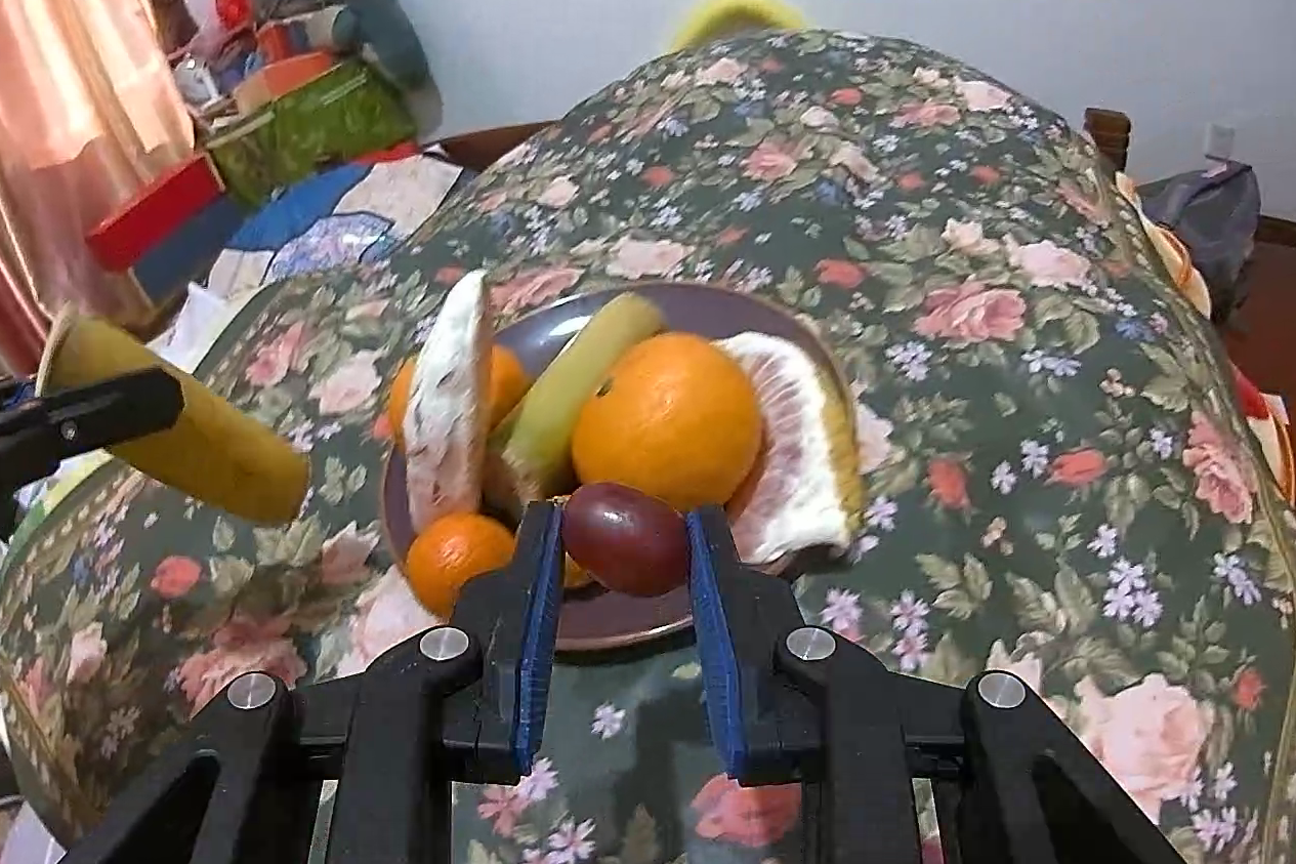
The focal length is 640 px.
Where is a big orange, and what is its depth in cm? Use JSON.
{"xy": [673, 424], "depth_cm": 18.7}
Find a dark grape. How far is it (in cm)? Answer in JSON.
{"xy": [622, 535], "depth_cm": 11.2}
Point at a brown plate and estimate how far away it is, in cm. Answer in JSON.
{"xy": [598, 619], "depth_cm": 19.2}
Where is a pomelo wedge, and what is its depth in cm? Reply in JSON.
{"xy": [798, 498], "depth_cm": 19.0}
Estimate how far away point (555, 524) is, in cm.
11.1
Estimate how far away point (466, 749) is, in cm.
6.3
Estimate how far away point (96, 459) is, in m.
0.37
